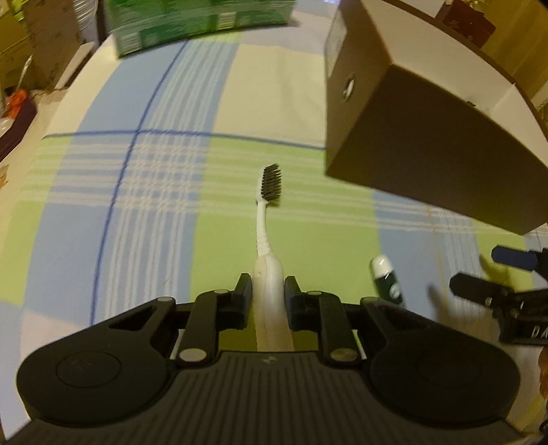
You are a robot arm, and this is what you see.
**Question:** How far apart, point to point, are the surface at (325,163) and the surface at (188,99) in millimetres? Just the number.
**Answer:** 147

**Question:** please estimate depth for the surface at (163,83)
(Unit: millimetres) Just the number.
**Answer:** 229

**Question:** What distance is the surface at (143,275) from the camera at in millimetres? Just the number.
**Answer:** 159

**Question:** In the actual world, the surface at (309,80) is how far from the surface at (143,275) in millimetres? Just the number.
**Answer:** 263

